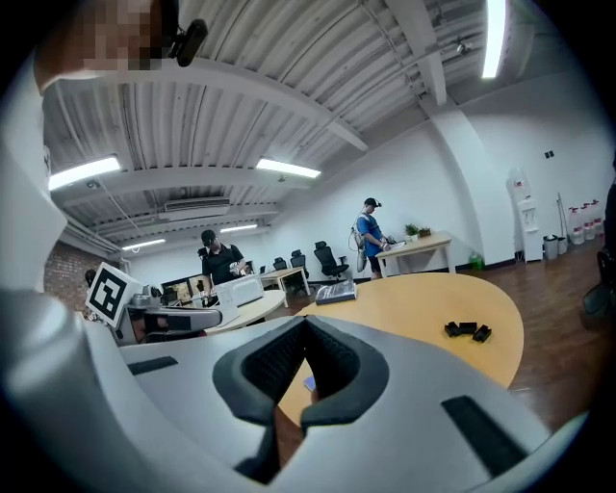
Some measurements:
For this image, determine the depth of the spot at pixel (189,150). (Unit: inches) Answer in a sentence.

Seen from the camera, the spot at pixel (189,150) lies at a depth of 62.7 in.

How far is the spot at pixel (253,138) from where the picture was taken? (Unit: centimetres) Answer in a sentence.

The z-distance from the camera to the spot at pixel (253,138) is 191.2 cm.

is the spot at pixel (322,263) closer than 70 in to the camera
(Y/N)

N

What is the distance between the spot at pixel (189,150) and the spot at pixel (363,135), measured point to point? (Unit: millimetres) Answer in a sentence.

A string stretched from the spot at pixel (189,150) to the spot at pixel (363,135) would measure 3139 mm.

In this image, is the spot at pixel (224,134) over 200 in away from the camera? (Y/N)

N

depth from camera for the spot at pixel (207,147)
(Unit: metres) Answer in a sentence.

Seen from the camera, the spot at pixel (207,147) lies at a depth of 1.709 m.

